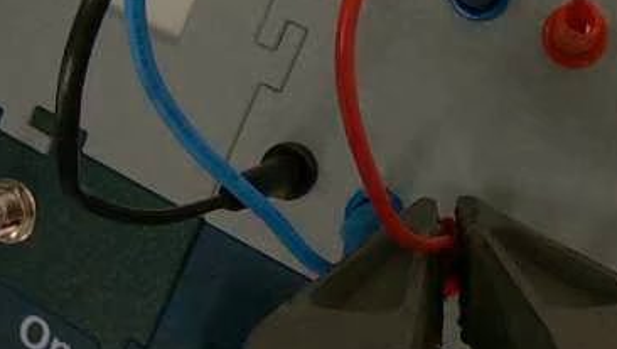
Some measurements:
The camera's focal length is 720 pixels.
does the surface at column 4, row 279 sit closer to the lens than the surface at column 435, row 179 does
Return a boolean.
False

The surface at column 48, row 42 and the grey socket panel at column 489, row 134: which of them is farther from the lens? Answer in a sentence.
Between the grey socket panel at column 489, row 134 and the surface at column 48, row 42, the one that lies farther from the camera is the surface at column 48, row 42.

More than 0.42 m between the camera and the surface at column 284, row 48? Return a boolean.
False

